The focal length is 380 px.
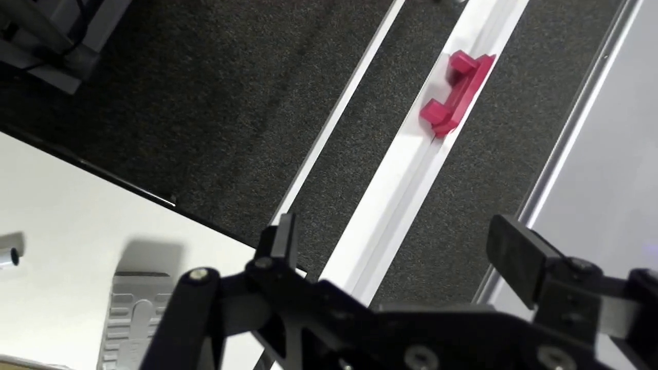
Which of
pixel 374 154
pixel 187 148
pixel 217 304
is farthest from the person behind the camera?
pixel 374 154

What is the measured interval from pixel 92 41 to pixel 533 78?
153.9 cm

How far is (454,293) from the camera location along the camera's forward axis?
5.030ft

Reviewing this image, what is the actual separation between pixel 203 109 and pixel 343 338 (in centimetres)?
102.2

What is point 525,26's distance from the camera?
4.874 feet

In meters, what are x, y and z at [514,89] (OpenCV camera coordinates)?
(0.740, -0.388, 1.503)

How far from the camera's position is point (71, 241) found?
347 mm

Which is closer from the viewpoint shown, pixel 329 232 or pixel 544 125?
pixel 329 232

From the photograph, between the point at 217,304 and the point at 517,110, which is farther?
the point at 517,110

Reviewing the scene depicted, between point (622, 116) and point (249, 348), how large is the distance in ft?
1.895

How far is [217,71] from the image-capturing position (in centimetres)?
101.4

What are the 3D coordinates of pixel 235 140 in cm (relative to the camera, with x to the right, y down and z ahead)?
(-26.7, -13.0, 106.3)

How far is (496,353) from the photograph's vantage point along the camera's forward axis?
0.285 feet

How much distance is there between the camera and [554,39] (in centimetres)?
155.7

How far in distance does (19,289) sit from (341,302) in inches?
14.80

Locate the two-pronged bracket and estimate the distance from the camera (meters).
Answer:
(466, 96), 0.567 meters

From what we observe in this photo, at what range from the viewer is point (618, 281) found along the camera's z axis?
0.122 metres

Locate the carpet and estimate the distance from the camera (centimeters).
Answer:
[282, 103], 110.5 centimeters

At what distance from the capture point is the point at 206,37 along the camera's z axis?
99.3cm

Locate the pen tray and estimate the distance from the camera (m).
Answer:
(388, 205), 0.560 m
